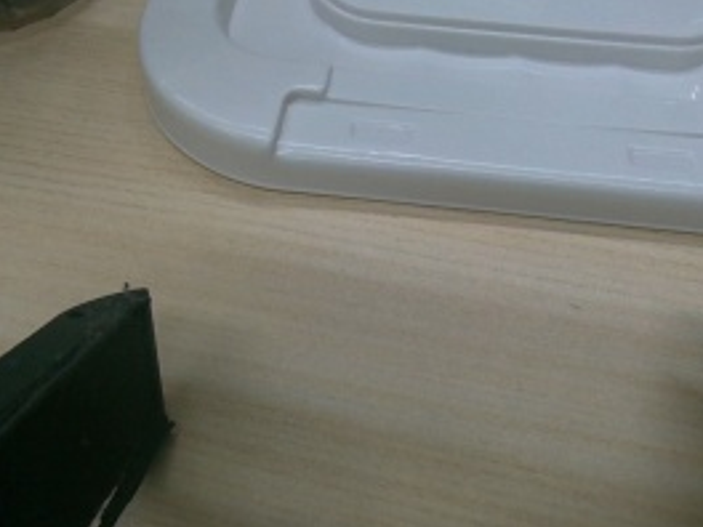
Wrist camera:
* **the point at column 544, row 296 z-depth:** 10.2 centimeters
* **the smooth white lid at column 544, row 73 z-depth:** 12.1 centimeters
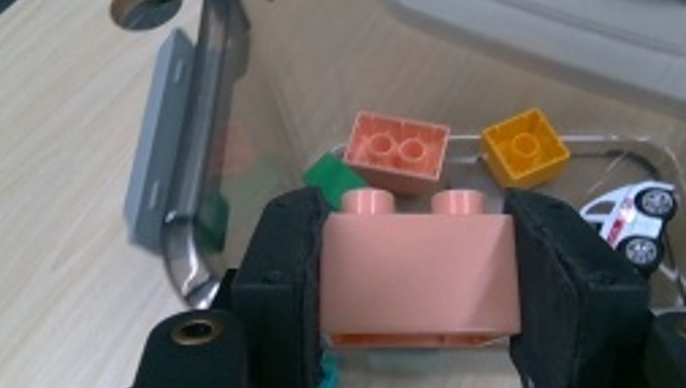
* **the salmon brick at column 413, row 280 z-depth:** 10.3 centimeters
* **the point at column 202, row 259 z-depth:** 16.4 centimeters
